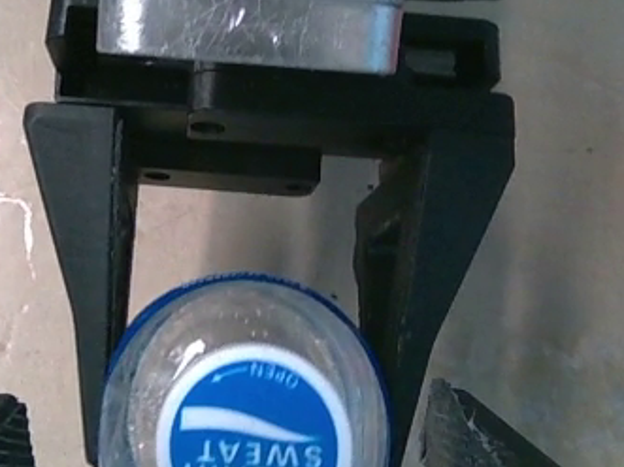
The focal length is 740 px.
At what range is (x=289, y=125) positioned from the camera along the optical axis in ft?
0.505

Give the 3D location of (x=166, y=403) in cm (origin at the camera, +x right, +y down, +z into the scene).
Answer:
(-2.5, 2.9, 12.6)

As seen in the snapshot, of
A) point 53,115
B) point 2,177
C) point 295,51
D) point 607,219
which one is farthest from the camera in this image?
point 607,219

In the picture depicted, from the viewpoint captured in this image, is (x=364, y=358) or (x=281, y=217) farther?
(x=281, y=217)

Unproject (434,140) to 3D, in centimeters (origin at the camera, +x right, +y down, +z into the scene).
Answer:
(2.5, -1.9, 15.6)

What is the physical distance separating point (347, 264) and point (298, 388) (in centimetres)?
15.9

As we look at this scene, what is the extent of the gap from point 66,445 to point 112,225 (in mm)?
138

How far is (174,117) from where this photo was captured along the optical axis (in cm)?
15.7

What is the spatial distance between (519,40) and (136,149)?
0.207 meters

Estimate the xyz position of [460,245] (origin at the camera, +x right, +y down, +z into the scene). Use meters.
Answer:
(0.031, 0.002, 0.160)

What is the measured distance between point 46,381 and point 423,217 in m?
0.166

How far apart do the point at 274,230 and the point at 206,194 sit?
0.098 feet

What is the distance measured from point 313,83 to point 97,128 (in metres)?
0.046

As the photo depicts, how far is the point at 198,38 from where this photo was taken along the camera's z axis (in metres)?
0.114

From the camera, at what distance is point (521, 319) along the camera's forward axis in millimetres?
291

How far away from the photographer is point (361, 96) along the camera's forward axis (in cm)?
15.3

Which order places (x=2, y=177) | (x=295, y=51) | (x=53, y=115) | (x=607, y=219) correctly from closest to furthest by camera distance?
(x=295, y=51), (x=53, y=115), (x=2, y=177), (x=607, y=219)

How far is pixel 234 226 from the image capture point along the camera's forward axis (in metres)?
0.284

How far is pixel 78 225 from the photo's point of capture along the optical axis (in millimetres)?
150

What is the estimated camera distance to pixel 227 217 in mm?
284

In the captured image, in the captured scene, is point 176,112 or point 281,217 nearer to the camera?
point 176,112

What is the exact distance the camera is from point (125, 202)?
16.0 cm

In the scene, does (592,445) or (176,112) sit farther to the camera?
(592,445)
